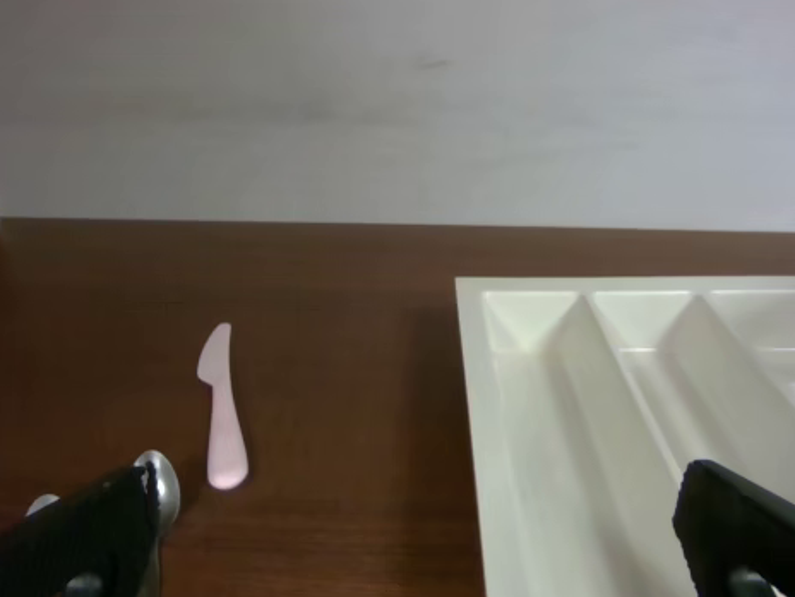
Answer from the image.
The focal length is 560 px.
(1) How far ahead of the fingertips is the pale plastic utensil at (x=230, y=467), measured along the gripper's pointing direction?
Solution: The axial distance from the jaws to the pale plastic utensil at (x=230, y=467) is 16.4 centimeters.
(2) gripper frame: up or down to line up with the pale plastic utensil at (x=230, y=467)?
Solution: In the gripper frame, the vertical direction toward the pale plastic utensil at (x=230, y=467) is down.
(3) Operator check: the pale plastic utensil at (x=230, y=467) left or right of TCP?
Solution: Relative to the end effector, the pale plastic utensil at (x=230, y=467) falls on the left.
